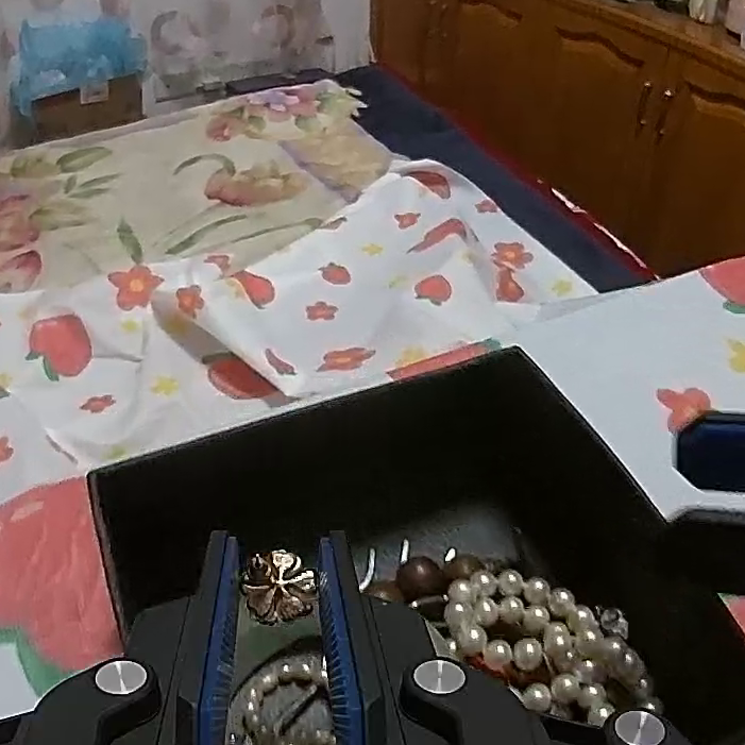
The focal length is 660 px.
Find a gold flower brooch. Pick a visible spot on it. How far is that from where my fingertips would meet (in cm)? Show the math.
Where the fingertips would meet: pixel (279, 560), depth ≈ 13.1 cm
Gold flower brooch: pixel (278, 587), depth ≈ 13.0 cm
Forward = object depth - fingertip depth = 13.0 - 13.1 = -0.1 cm
Right of the fingertips ≈ 0.0 cm
Down from the fingertips ≈ 0.6 cm
Distance = sqrt(forward^2 + right^2 + down^2) = sqrt((-0.1)^2 + 0.0^2 + 0.6^2) = 0.6 cm
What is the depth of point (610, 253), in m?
0.81
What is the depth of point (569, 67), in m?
1.31
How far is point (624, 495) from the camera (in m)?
0.15
